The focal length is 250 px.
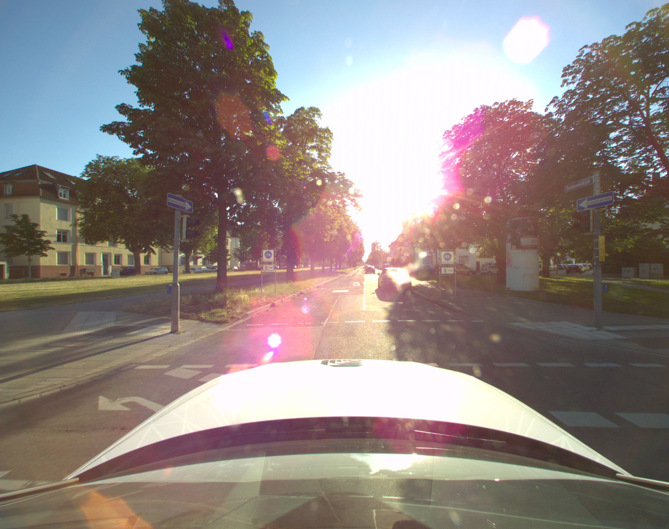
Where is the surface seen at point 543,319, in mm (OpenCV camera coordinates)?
(5952, 1551, 7091)

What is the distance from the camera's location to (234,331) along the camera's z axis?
264 inches

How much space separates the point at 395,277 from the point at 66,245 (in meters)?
50.8

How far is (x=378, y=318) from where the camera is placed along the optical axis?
7687 mm

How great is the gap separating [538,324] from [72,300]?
1855 cm

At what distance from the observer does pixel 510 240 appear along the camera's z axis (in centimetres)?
1253

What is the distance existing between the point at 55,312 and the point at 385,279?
13.8 metres

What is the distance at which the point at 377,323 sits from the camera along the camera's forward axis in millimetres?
7039

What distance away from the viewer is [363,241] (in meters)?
68.0

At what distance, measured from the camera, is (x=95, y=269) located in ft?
141

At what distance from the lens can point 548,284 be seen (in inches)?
729

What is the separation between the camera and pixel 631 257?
1027 inches

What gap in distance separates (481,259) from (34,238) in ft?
202

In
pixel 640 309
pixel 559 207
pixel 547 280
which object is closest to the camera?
pixel 640 309

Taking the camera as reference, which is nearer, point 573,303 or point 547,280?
point 573,303

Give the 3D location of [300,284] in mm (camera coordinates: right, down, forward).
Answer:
(-2872, 1619, 21423)

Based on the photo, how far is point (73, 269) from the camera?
3974cm

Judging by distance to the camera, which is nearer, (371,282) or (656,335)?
(656,335)

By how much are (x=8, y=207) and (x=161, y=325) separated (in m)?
52.0

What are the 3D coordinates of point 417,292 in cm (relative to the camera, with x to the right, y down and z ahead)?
(494, 163, 1494)

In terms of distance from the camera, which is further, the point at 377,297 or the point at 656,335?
the point at 377,297

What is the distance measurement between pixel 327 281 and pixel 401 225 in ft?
32.6

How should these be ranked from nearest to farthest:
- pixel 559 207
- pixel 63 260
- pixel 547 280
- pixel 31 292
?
pixel 559 207, pixel 31 292, pixel 547 280, pixel 63 260
